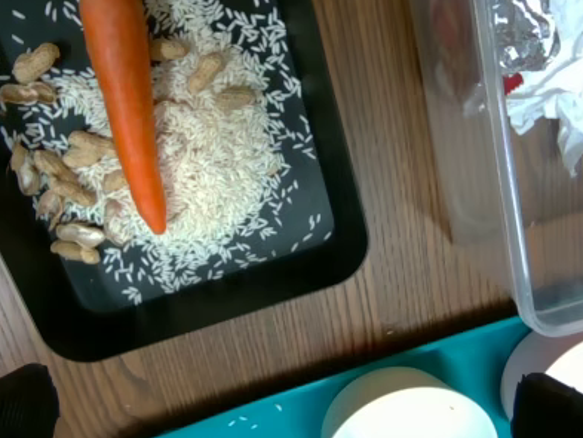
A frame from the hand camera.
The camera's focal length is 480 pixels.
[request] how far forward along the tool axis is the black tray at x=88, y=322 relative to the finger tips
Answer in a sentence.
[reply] Along the tool axis, the black tray at x=88, y=322 sits beyond the tool tip by 16.3 centimetres.
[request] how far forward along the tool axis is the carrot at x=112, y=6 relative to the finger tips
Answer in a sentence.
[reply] Along the tool axis, the carrot at x=112, y=6 sits beyond the tool tip by 17.7 centimetres.
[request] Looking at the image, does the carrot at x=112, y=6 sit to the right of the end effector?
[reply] no
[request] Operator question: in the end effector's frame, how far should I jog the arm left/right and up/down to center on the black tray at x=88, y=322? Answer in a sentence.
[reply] In the gripper's frame, pointing the fingers straight at the black tray at x=88, y=322 calls for a shift of 12.0 centimetres to the left and 11.1 centimetres down.
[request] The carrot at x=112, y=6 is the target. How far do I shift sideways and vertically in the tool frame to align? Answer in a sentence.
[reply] In the gripper frame, pointing the fingers straight at the carrot at x=112, y=6 calls for a shift of 8.2 centimetres to the left and 6.3 centimetres up.
